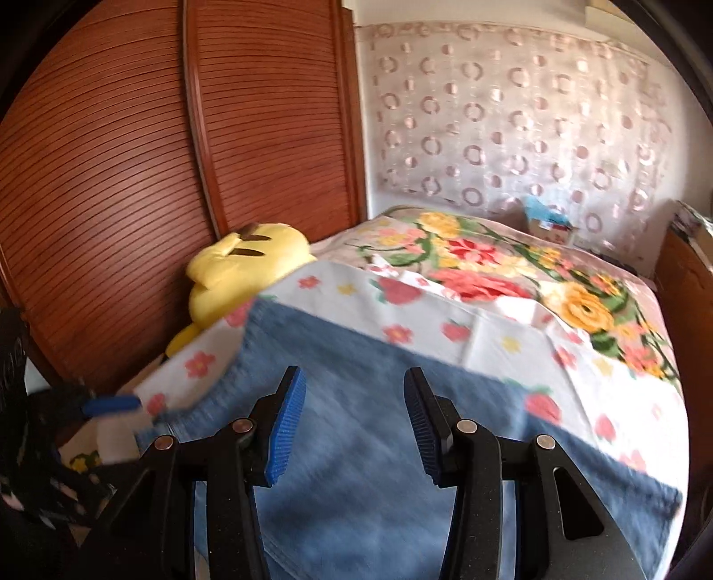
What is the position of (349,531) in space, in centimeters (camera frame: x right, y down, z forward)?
(-0.3, 13.8, 13.0)

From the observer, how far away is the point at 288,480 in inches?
6.53

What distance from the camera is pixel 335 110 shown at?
97.2 cm

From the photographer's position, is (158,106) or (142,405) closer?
(142,405)

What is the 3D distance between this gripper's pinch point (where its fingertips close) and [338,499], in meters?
0.09

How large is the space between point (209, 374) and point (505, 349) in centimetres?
33.9

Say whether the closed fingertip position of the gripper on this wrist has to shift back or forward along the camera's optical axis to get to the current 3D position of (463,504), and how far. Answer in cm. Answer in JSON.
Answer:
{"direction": "back", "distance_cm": 8.3}

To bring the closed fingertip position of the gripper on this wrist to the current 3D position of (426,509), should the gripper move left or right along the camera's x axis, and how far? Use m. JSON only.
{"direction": "right", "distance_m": 0.044}

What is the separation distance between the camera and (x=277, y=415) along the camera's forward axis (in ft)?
0.27

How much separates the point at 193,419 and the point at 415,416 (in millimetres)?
202

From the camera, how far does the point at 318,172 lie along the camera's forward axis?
1.04 m

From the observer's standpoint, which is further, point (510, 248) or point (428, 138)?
point (428, 138)

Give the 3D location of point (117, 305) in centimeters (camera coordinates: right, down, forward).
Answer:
(-65.4, -0.1, 56.5)

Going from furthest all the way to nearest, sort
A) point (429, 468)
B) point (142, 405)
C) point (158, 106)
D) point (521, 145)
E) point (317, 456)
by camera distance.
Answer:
point (521, 145) → point (158, 106) → point (142, 405) → point (317, 456) → point (429, 468)

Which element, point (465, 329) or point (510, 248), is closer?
point (465, 329)

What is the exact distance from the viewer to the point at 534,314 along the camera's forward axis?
58.7 centimetres

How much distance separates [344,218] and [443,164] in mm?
1040

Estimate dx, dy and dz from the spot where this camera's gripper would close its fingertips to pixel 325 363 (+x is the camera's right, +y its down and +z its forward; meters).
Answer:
(-0.026, 0.013, 0.104)

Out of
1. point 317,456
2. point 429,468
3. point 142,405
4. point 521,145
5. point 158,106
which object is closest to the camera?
point 429,468

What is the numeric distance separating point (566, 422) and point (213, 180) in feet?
3.03

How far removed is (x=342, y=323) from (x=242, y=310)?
15.1 centimetres

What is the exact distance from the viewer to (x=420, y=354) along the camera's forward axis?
22.0cm

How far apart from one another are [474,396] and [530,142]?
74.59 inches

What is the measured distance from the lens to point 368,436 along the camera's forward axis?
0.18 meters

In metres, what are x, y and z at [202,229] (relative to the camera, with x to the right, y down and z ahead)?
(-0.464, -0.234, 0.740)

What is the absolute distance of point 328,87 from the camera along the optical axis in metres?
0.89

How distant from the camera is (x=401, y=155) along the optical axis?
1903mm
